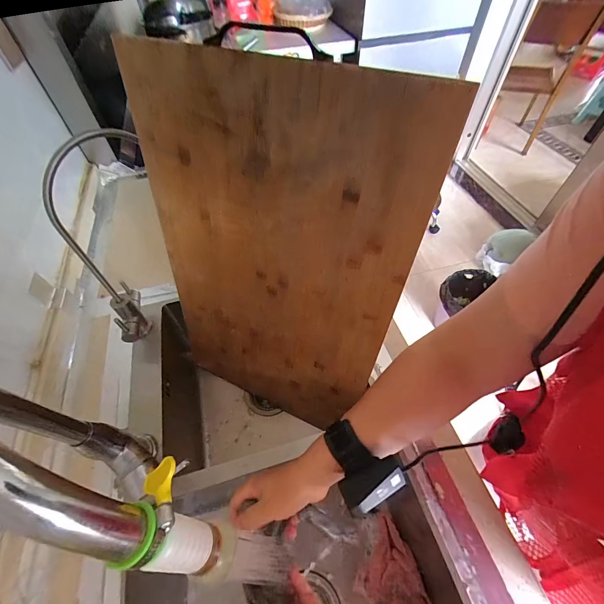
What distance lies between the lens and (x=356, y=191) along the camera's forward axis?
313 mm

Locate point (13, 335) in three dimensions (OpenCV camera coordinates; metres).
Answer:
(-0.431, 0.051, 0.456)

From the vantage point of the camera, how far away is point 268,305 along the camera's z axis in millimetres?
476

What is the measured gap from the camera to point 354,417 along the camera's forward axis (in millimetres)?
360

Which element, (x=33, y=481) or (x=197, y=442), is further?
(x=197, y=442)

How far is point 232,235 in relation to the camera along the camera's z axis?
438 mm

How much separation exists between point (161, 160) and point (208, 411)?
0.499 meters

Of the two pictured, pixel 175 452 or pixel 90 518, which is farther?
pixel 175 452

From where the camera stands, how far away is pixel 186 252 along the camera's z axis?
50.7 cm

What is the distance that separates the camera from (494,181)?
6.986 feet

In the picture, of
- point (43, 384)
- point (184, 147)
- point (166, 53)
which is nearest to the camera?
point (166, 53)

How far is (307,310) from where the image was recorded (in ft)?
1.459

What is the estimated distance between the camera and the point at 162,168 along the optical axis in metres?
0.418

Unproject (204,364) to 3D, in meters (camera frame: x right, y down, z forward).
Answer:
(-0.228, 0.146, 0.712)

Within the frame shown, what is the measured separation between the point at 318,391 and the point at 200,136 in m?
0.437

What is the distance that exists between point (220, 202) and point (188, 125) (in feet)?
0.302

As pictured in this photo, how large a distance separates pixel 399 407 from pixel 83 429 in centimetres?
34.7

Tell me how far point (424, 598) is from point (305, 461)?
317mm

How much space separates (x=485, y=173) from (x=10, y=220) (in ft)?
8.241

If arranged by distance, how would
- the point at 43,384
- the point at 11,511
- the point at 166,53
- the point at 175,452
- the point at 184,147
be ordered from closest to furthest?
the point at 11,511
the point at 166,53
the point at 184,147
the point at 43,384
the point at 175,452

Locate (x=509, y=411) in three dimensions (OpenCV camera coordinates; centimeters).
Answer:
(29.2, 15.5, 43.0)

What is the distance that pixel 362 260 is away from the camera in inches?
14.07

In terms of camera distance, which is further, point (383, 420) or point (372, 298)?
point (372, 298)
